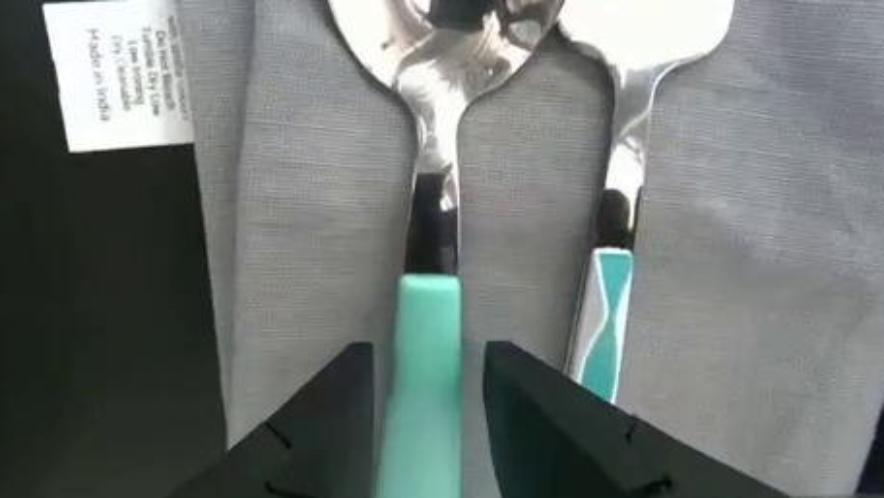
What translation, sideways and vertical only, points the jaws at the spoon at (437, 39)? Give it in inches. Use signs: + is right and down.
Answer:
0, -2
Is the fork at (638, 0) beyond where the jaws end up after a 1 inch advance along their pointing direction?
Answer:
no
Operator check: the fork at (638, 0) left or right of TCP?
Answer:
right
